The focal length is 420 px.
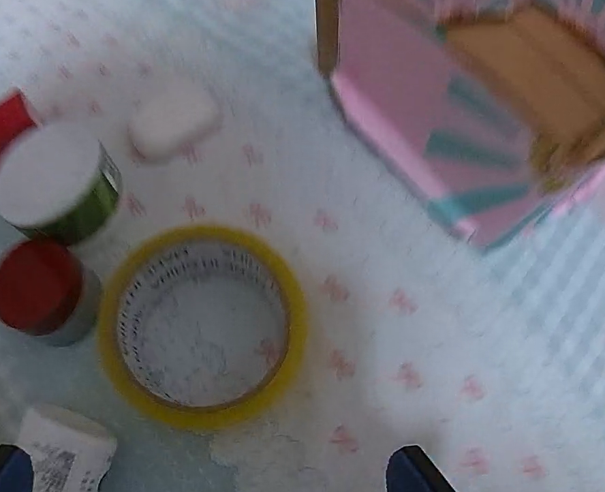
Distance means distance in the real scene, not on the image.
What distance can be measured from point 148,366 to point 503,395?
0.649 ft

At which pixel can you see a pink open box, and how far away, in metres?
[501, 91], 0.154 metres

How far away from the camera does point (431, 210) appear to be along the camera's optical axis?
245 mm

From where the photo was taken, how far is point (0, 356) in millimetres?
198

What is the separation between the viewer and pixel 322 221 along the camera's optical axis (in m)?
0.24

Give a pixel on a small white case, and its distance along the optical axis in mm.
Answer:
[174,125], 251 mm

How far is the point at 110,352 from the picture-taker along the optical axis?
173 millimetres

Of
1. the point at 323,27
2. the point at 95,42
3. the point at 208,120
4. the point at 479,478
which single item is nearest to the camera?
the point at 479,478

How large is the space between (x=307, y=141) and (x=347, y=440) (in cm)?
17.6

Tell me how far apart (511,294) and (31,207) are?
272 millimetres

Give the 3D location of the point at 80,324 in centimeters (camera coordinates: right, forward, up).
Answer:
(-11.8, 19.8, -4.0)

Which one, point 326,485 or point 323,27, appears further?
point 323,27

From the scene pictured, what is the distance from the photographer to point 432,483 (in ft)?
0.29

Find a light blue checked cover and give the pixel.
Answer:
(514,377)

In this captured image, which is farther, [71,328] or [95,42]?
[95,42]

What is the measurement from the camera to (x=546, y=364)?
0.21m

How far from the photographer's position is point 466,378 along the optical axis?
20.8 centimetres

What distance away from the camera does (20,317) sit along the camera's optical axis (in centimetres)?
17.5

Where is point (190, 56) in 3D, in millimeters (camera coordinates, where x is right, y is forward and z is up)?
(-76, 289, 149)

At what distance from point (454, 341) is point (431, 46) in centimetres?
14.9

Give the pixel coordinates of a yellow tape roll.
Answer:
(204, 323)
